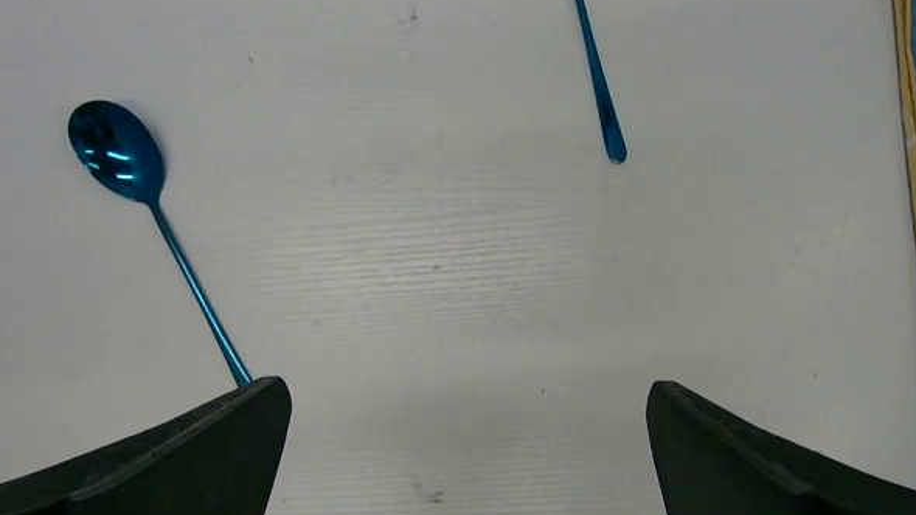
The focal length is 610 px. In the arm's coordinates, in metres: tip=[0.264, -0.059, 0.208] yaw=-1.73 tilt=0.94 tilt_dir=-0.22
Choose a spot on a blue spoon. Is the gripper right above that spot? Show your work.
Blue spoon: pixel (115, 148)
Spot straight below the gripper: (455, 368)
Offset right in the image ≈ -0.177 m
Offset up in the image ≈ 0.114 m
Image right, in the arm's axes = (cos(yaw), sin(yaw)) = (cos(-1.73), sin(-1.73)) = (-0.159, -0.987)
Image up, in the arm's axes = (-sin(yaw), cos(yaw)) = (0.987, -0.159)
Move = offset right × image right + offset up × image up = -0.177 × (-0.159, -0.987) + 0.114 × (0.987, -0.159) = (0.141, 0.157) m
Goal = tip + move = (0.264, -0.059) + (0.141, 0.157) = (0.405, 0.098) m
Length of the move = √(0.141² + 0.157²) = 0.211 m
Lined up (within 0.02 m)? 0.211 ≥ 0.02, so no
